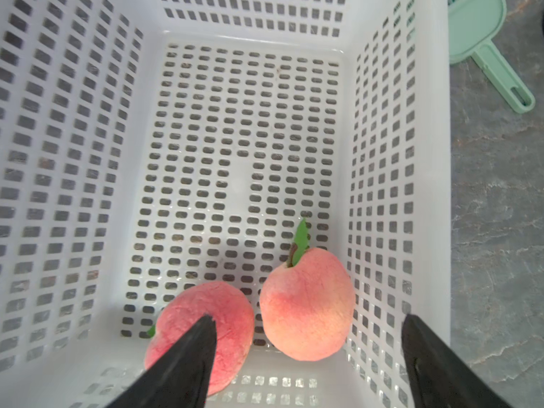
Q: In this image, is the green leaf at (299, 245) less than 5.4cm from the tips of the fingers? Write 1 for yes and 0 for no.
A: 0
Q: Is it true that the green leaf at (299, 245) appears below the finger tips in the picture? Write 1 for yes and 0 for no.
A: 0
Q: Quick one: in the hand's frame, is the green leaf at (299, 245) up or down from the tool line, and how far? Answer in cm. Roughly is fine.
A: down 3
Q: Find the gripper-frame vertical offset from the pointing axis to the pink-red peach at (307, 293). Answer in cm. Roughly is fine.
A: down 3
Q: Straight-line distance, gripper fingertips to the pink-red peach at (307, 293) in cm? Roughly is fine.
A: 6
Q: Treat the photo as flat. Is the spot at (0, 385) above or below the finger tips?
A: below
